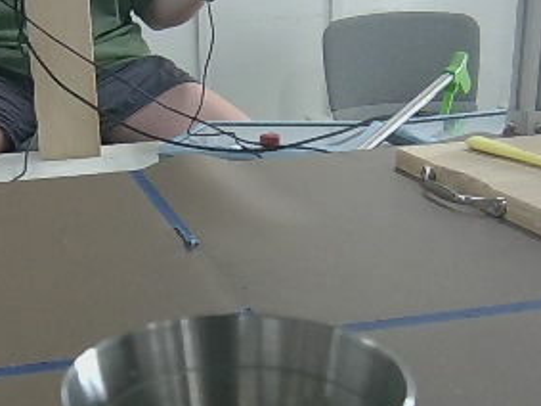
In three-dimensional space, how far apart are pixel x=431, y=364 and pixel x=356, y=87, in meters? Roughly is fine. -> about 2.16 m
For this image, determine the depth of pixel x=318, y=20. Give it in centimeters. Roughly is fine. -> about 281 cm
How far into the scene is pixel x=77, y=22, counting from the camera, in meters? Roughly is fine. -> about 1.33 m
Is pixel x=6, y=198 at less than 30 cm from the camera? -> no
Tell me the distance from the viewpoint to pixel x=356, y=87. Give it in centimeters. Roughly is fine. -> about 252 cm
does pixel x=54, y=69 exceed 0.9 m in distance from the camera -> yes
